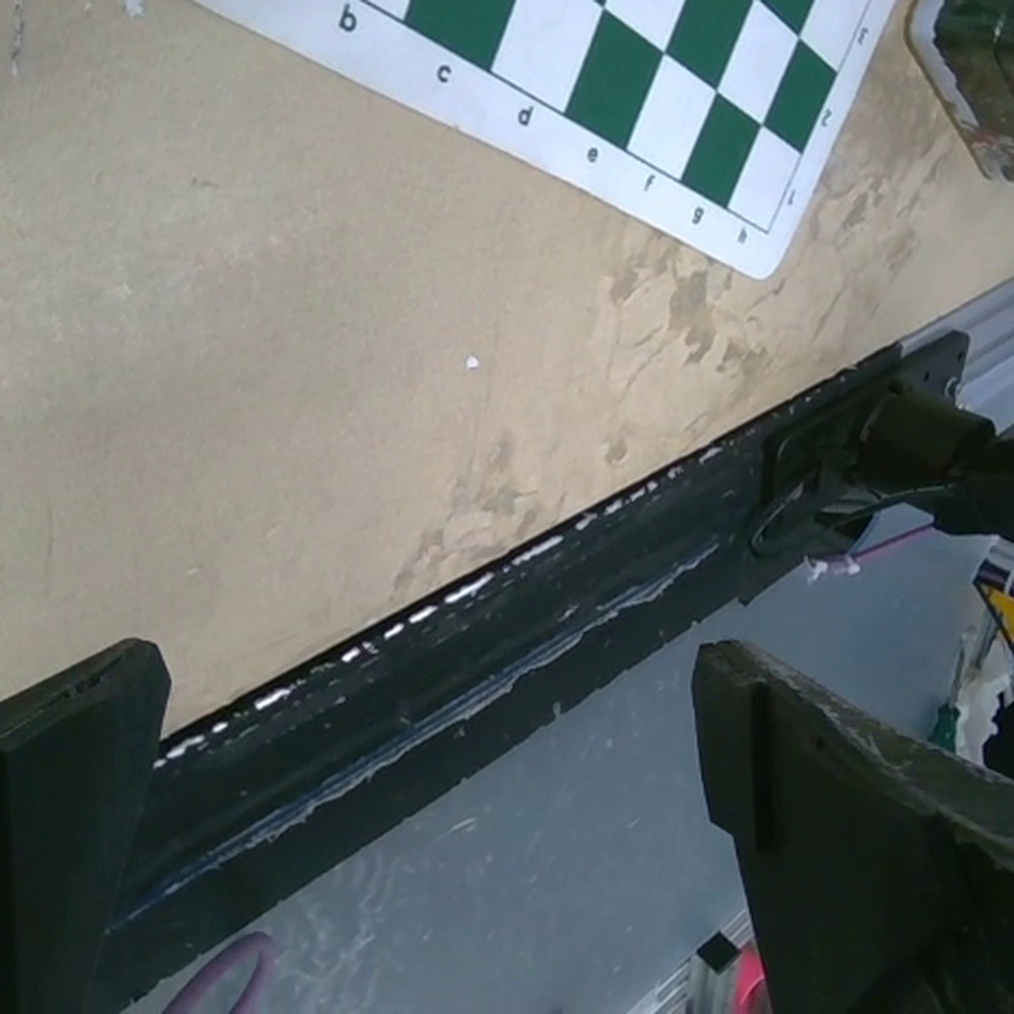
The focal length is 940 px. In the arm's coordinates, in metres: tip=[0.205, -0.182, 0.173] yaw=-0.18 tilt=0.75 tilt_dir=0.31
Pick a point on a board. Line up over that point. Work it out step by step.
Board: at (656, 81)
Spot straight below the gripper: (84, 366)
Error right in the picture ≈ 0.221 m
Error up in the picture ≈ 0.063 m
Picture right, in the arm's axes = (cos(yaw), sin(yaw)) = (cos(-0.18), sin(-0.18)) = (0.984, -0.179)
Picture up, in the arm's axes = (-sin(yaw), cos(yaw)) = (0.179, 0.984)
Move = error right · picture right + error up · picture up = 0.221 · (0.984, -0.179) + 0.063 · (0.179, 0.984) = (0.229, 0.022) m
Target = tip + move = (0.205, -0.182) + (0.229, 0.022) = (0.434, -0.160) m
Length of the move = √(0.229² + 0.022²) = 0.230 m
Lined up already (within 0.02 m)? 0.230 ≥ 0.02, so no
